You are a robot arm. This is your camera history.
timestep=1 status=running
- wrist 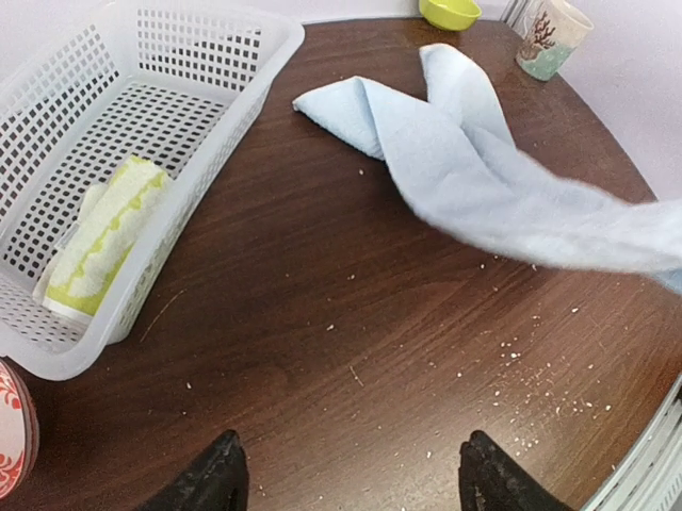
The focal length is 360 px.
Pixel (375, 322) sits 29.3 cm from the camera.
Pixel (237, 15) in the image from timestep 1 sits 27.8 cm from the camera.
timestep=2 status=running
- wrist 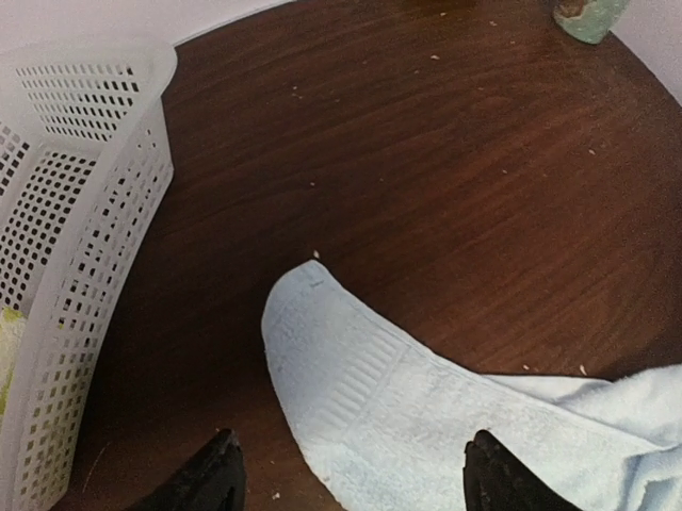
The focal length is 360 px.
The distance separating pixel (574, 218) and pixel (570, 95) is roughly 15.0 cm.
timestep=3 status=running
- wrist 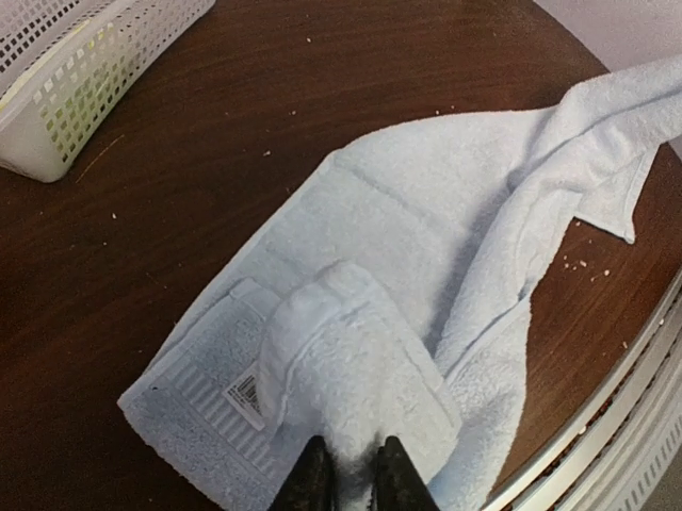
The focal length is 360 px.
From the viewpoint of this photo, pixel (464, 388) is 18.7 cm away.
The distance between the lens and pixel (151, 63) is 26.6 cm.
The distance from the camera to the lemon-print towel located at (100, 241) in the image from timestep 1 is 20.4 cm.
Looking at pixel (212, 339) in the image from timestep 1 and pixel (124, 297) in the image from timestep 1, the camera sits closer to pixel (124, 297) in the image from timestep 1.
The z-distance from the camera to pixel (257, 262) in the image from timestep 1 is 29.4 cm.
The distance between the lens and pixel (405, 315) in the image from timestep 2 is 22.4 cm.
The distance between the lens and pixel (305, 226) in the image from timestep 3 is 23.4 cm.
